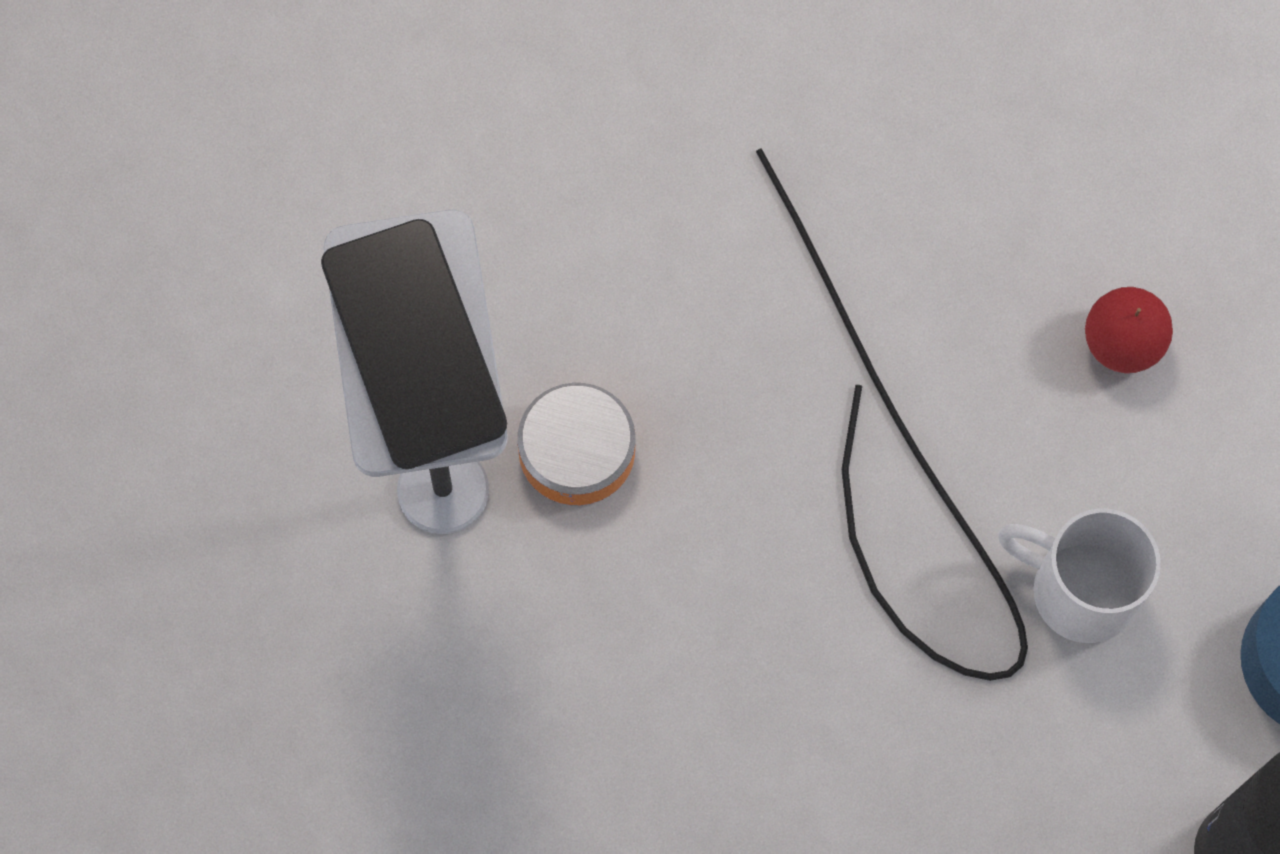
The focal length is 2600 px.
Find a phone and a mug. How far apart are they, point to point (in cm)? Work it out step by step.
Phone: at (413, 344), depth ≈ 159.0 cm
Mug: at (1089, 572), depth ≈ 186.5 cm
Difference across the image ≈ 48.7 cm
Depth difference = 186.5 − 159.0 = 27.5 cm
Straight-line distance = √(difference across the image² + depth difference²) = √(48.7² + 27.5²) = 55.9 cm
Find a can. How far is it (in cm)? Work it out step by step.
Position in the image: (576, 443)
Opposite edges: (576, 383), (576, 505)
Size in the image = 505 − 383 = 122 px
True size ≈ 8.9 cm
Distance = focal length × true size ÷ size in the image = 2600 × 8.9 ÷ 122 = 189.7 cm
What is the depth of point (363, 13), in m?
2.014
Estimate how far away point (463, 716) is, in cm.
182.9
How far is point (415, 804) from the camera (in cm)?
180.8
